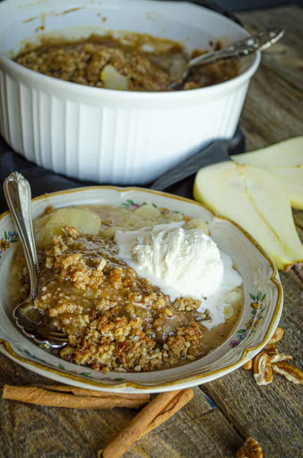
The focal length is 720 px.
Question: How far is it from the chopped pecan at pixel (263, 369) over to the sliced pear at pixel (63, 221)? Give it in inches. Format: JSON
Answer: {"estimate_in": 8}

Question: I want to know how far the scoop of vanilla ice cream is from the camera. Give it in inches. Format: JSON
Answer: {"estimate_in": 21}

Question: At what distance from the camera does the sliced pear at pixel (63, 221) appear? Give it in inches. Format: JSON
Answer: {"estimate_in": 23}

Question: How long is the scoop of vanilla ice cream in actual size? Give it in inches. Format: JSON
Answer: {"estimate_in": 3}

